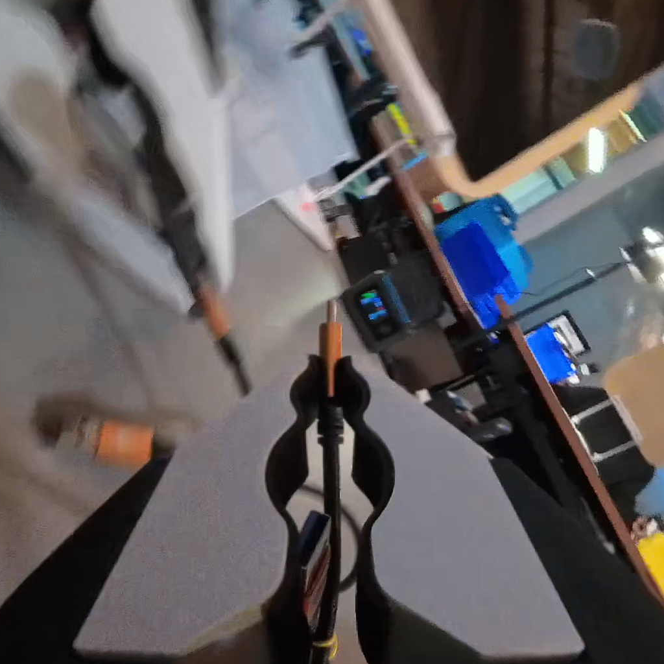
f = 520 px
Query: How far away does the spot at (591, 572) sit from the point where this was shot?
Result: Roughly 0.070 metres.
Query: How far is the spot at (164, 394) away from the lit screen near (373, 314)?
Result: Roughly 0.353 metres.
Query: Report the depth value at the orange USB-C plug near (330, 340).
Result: Roughly 0.137 metres.
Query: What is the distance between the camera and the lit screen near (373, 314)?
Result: Roughly 0.559 metres.
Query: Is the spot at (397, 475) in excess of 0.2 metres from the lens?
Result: No.
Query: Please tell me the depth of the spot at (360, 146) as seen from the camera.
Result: Roughly 2.397 metres.
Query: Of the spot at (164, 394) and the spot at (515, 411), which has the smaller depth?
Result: The spot at (164, 394).
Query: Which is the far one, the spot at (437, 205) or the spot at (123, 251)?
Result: The spot at (437, 205).
